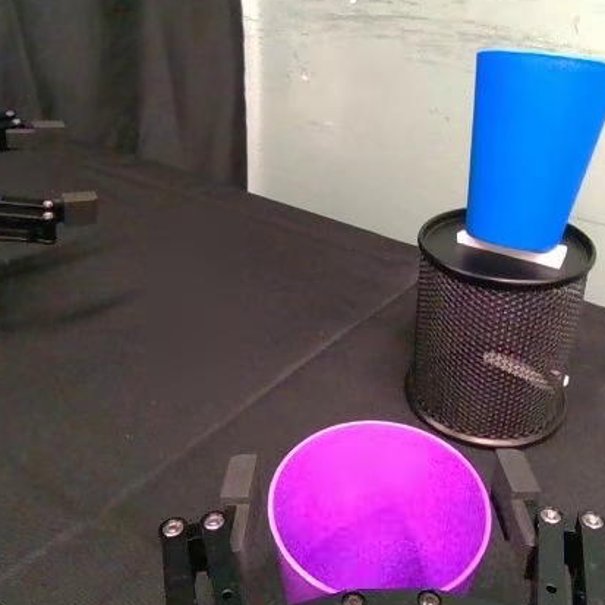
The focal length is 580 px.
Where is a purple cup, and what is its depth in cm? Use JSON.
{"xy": [378, 510], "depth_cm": 17.3}
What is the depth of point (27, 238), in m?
0.313
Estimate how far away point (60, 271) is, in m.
0.452
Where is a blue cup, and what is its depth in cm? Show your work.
Pixel: (535, 150)
Opposite edges: (498, 253), (553, 53)
Size in pixels = sqrt((553 - 498)^2 + (253 - 53)^2) = 207 px
Physical size: about 8.7 cm
Distance = focal length * physical size / size in pixels = 580 * 8.7 / 207 = 24.4 cm
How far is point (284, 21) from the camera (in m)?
0.866
